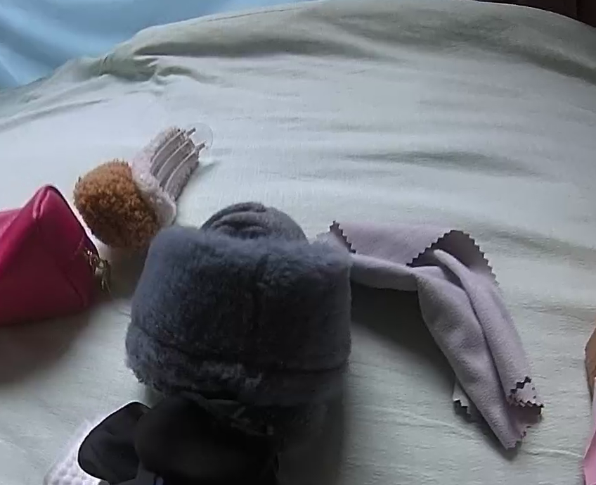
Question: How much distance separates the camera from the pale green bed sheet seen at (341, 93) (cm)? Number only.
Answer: 36.0

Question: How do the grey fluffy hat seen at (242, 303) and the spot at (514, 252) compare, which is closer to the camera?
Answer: grey fluffy hat seen at (242, 303)

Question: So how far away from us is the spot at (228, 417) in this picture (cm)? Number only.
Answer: 11.0

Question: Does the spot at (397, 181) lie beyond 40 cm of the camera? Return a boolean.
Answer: false

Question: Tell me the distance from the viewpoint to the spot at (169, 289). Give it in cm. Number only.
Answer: 12.3

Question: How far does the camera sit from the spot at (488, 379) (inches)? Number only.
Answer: 5.8

